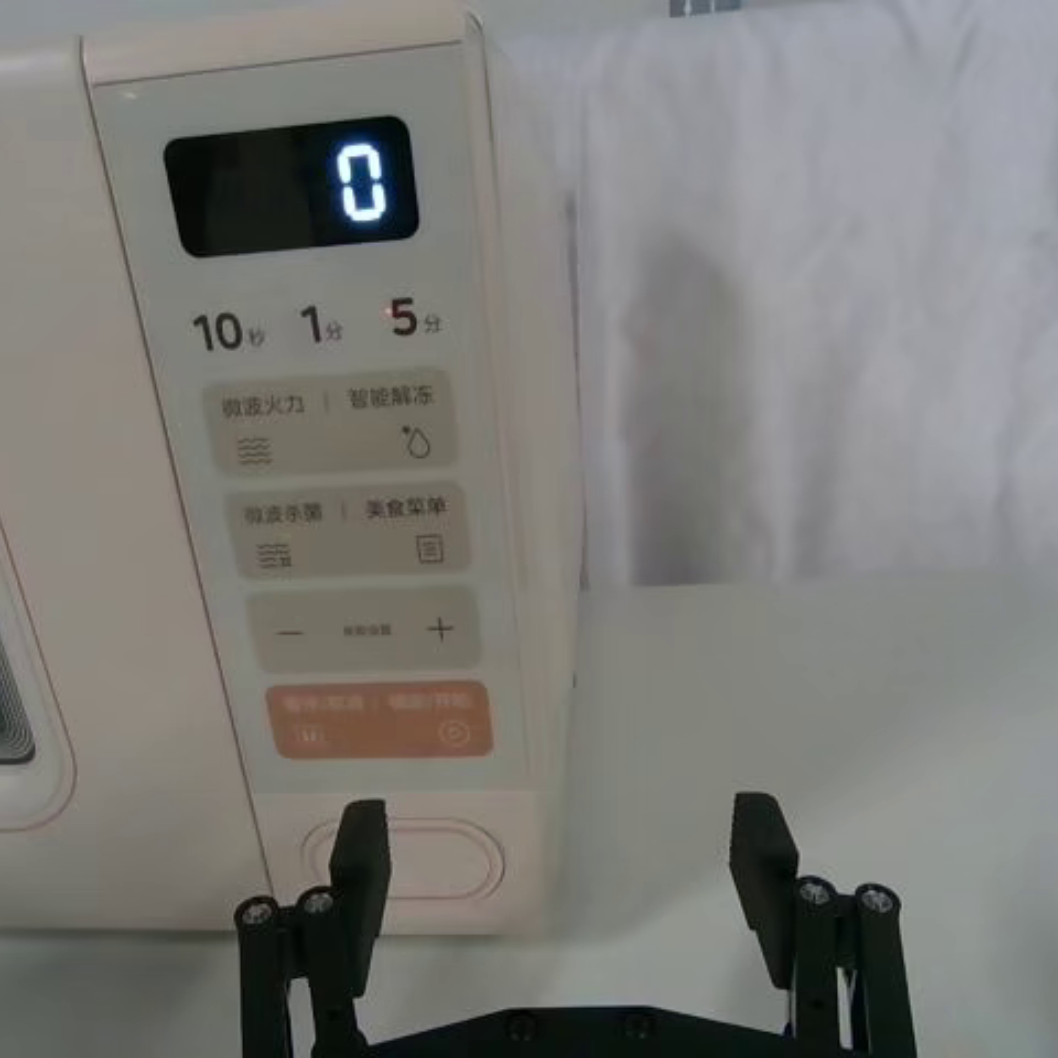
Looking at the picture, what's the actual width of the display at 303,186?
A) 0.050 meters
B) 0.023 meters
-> B
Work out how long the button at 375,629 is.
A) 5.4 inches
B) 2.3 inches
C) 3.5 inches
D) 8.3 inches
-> B
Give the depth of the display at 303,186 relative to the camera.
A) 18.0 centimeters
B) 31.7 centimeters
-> A
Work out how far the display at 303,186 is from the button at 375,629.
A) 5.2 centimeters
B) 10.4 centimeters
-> B
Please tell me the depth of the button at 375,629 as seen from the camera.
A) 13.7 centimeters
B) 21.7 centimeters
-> B
